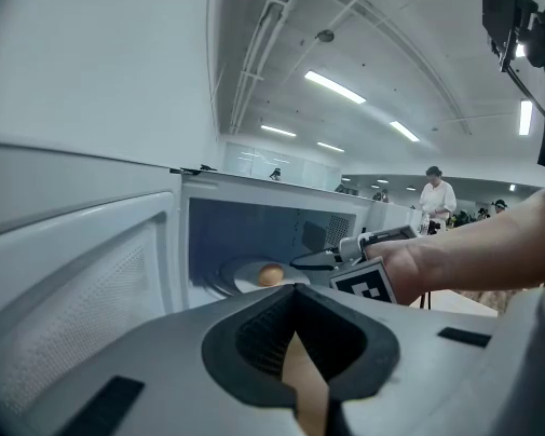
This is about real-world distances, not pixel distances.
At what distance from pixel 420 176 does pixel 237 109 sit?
595.4 centimetres

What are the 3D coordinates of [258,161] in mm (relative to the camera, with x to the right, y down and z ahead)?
(-525, -2005, 5599)

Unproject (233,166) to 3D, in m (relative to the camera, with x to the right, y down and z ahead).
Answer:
(-1.410, -1.810, 5.634)

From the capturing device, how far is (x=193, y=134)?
69.02 inches

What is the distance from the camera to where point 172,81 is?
0.765 metres

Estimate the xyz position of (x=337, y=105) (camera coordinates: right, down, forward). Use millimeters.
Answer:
(1709, -3114, 3652)

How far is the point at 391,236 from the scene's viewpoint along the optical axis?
18.0 cm

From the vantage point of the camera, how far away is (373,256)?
15.9 centimetres

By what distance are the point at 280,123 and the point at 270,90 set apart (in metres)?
1.719

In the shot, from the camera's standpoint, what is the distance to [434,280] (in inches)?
3.88

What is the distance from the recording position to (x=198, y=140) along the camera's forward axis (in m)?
2.099

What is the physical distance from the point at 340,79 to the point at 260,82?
6.683 ft

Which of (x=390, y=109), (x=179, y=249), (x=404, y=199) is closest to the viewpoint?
(x=179, y=249)

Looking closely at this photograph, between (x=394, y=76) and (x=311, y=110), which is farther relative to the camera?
(x=311, y=110)

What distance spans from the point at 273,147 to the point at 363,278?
5972mm

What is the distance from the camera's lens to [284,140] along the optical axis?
5.911 metres

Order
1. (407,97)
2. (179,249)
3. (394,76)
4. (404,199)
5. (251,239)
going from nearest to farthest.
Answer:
(179,249)
(251,239)
(394,76)
(407,97)
(404,199)

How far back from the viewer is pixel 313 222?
17.12 inches

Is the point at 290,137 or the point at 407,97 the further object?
the point at 290,137

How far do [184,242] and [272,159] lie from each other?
5812 millimetres

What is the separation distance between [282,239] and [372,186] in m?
6.507

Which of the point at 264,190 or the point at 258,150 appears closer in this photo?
the point at 264,190

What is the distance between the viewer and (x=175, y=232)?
168 mm
